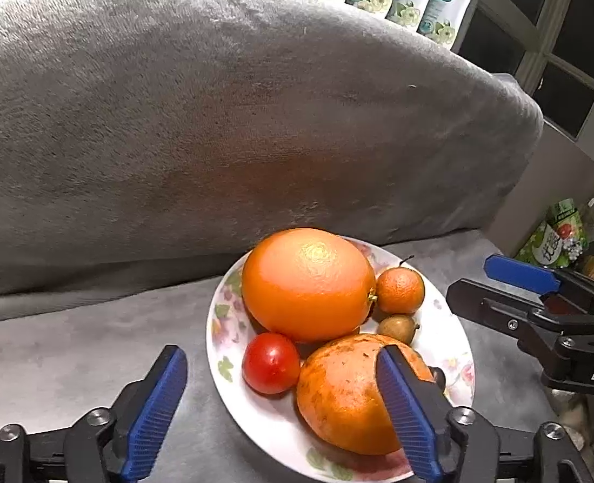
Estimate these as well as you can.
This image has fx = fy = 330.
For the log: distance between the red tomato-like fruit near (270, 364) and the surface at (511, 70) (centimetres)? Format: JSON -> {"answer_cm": 196.1}
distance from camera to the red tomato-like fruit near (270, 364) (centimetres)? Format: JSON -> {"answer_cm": 15.2}
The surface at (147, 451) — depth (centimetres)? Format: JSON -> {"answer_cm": 6.9}
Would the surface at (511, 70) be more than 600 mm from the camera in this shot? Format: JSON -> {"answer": true}
